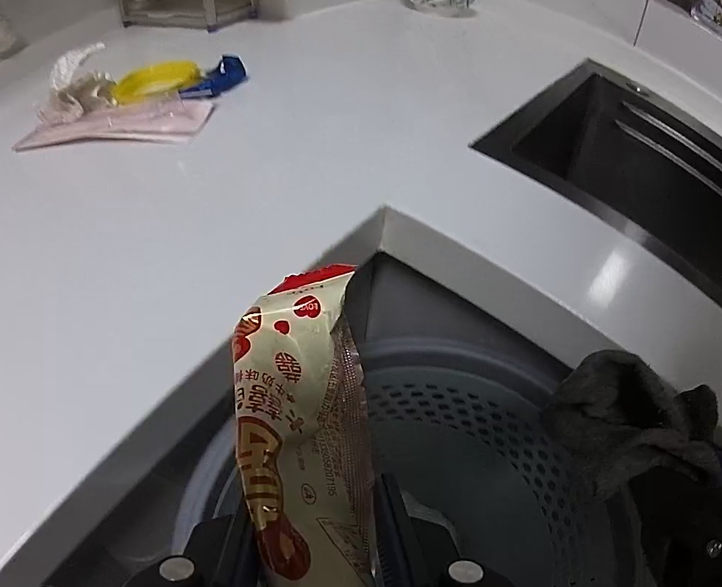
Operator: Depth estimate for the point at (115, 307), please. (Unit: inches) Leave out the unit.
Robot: 7.5
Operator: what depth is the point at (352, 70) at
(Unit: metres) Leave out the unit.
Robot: 0.382
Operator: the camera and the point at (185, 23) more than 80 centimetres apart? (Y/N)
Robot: N
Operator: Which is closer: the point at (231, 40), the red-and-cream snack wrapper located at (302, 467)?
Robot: red-and-cream snack wrapper located at (302, 467)
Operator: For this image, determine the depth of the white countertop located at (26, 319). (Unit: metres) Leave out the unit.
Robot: 0.183
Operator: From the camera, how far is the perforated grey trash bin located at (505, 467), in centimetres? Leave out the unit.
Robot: 31.1
